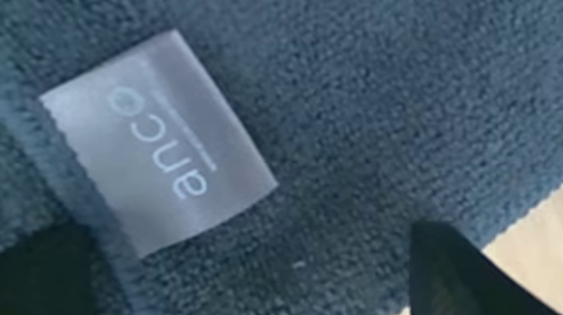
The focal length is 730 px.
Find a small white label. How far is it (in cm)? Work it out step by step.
Pixel: (160, 139)
Edge pixels: (109, 61), (212, 227)
Span in the image = sqrt((212 - 109)^2 + (227 - 61)^2) = 195 px
Physical span ≈ 2.6 cm
Distance from the camera = focal length * physical span / span in the image = 730 * 2.6 / 195 = 9.7 cm
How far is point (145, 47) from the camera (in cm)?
9.2
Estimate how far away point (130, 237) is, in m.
0.10
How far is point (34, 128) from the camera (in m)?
0.09
